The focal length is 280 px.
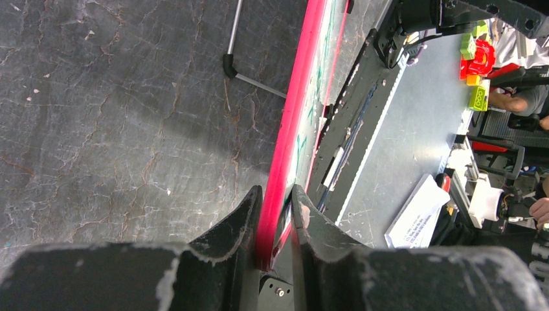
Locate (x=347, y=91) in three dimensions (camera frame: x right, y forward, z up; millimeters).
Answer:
(111, 452, 106)

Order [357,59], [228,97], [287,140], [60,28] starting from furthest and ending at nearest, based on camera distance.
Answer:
[357,59], [228,97], [60,28], [287,140]

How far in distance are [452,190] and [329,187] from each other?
558 millimetres

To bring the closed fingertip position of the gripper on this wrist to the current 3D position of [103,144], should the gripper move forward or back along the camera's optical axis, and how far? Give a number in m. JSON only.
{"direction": "forward", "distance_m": 0.090}

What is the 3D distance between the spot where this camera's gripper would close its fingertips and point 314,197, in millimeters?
291

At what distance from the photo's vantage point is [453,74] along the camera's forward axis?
749 mm

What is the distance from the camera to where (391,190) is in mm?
595

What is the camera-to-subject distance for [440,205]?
677 mm

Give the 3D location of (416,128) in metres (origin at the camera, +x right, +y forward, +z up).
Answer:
(0.315, 0.638, 0.063)

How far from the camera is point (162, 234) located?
283 millimetres

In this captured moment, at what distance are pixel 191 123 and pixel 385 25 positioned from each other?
1.277ft

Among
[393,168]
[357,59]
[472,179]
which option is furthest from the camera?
[472,179]

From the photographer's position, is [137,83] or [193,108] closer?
[137,83]

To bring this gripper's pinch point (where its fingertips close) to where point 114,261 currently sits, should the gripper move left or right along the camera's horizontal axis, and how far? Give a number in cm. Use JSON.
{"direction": "left", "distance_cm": 1.8}

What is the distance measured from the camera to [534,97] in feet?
9.90

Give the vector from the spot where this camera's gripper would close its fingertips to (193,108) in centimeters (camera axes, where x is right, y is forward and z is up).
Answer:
(-8.5, 13.8, 6.8)

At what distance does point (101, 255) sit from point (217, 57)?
29.1cm

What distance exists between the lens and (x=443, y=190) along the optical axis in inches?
27.29

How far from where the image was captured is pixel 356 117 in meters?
0.48

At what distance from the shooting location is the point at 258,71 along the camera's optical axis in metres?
0.33

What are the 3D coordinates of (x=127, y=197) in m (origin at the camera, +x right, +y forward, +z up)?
(-0.140, 0.257, -0.038)

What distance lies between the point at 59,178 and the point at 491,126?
4.69 m

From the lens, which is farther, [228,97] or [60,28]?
[228,97]

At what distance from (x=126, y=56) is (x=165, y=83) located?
1.52 inches

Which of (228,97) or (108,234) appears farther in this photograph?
(228,97)

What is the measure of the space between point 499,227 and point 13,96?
1177 millimetres

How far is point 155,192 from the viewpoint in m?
0.27
